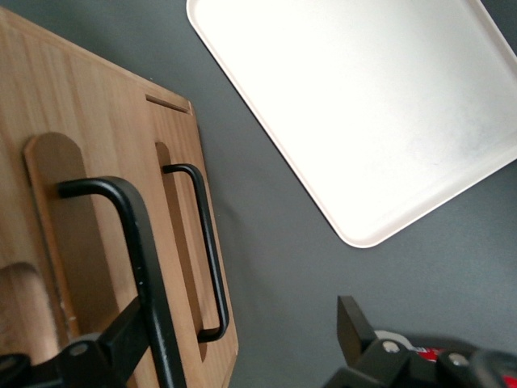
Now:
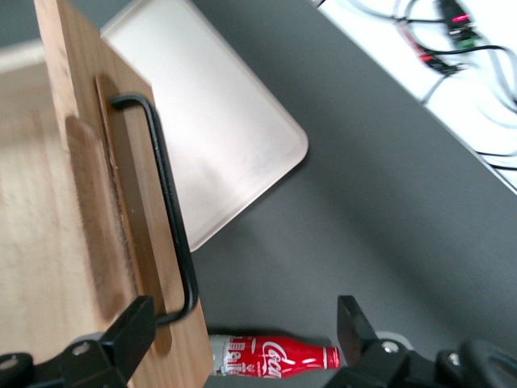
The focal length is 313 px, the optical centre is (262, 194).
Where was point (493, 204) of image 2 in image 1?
out of view
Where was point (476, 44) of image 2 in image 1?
out of view
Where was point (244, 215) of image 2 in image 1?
[438, 207]
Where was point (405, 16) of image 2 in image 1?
out of view
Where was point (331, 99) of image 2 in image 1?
out of view
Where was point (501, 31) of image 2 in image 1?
out of view
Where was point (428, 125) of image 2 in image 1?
out of view
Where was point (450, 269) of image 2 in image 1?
out of view
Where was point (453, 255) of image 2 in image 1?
out of view
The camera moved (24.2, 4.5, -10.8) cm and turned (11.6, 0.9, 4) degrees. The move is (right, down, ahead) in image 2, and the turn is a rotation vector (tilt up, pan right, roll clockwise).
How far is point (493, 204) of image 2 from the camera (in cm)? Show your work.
Same point in image 1: out of view, so can't triangulate
Estimated depth ≈ 44.3 cm
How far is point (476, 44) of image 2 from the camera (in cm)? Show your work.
Same point in image 1: out of view, so can't triangulate
Estimated depth ≈ 45.5 cm
